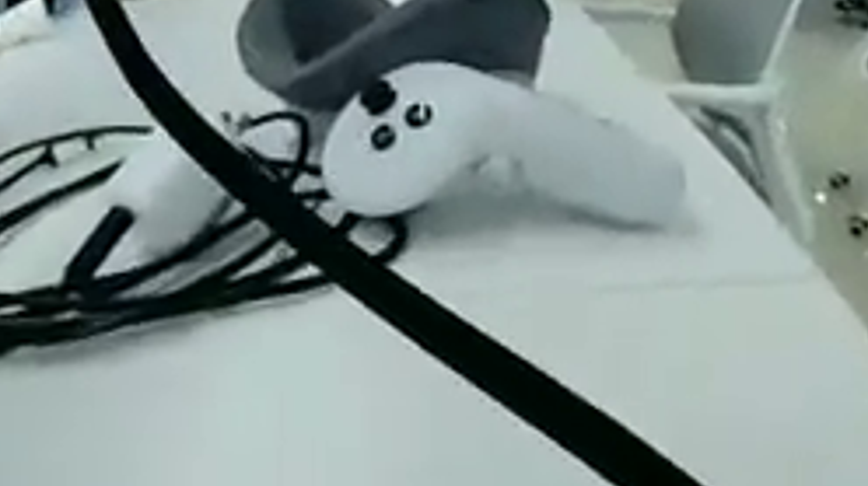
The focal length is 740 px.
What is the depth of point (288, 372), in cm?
19.9
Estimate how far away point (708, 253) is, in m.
0.25
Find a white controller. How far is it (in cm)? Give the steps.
Position in the image: (418, 127)
Opposite edges: (331, 136), (656, 149)
Span in pixels = sqrt((656 - 331)^2 + (149 - 136)^2) = 325 px
Real span ≈ 12.2 cm
Distance from the camera = focal length * real span / span in pixels = 740 * 12.2 / 325 = 27.8 cm
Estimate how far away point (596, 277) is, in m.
0.24
